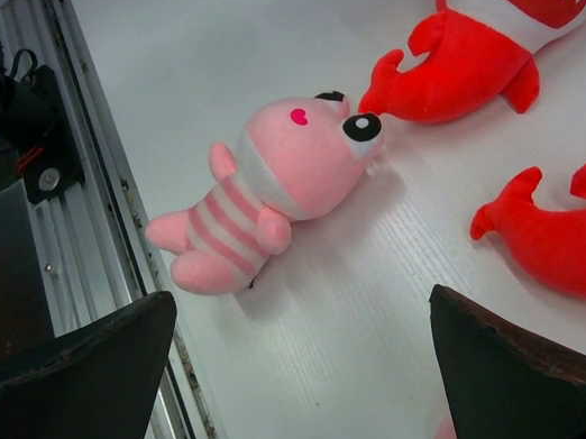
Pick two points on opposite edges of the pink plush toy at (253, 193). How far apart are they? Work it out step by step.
True span ≈ 19.1 cm
Edge pixels: (170, 267), (349, 109)
Span in pixels = √((349 − 170)² + (267 − 109)²) = 239 px
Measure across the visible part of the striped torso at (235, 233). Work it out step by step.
True span ≈ 7.2 cm
Edge pixels: (203, 199), (263, 263)
Span in pixels = √((263 − 203)² + (263 − 199)²) = 88 px
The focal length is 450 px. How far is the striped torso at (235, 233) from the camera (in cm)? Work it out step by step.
Depth = focal length × true span / span in pixels = 450 × 7.2 / 88 = 36.8 cm
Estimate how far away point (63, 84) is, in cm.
55.0
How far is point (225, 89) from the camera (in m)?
0.47
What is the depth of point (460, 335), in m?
0.12
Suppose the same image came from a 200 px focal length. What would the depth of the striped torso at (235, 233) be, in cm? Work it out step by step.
Depth = focal length × true span / span in pixels = 200 × 7.2 / 88 = 16.4 cm
